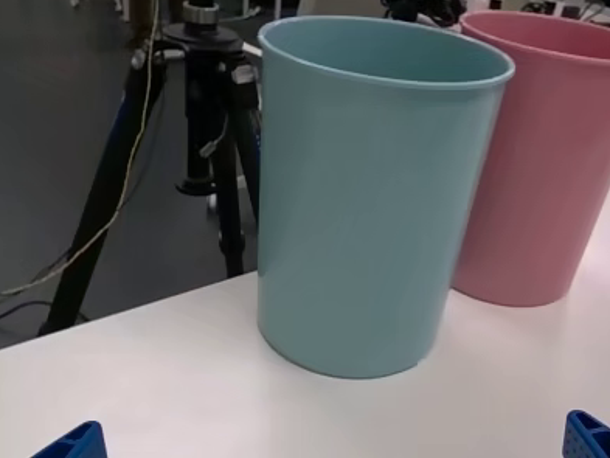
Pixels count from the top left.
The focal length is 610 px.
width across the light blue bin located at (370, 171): 13.9 centimeters
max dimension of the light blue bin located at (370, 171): 26.4 centimeters
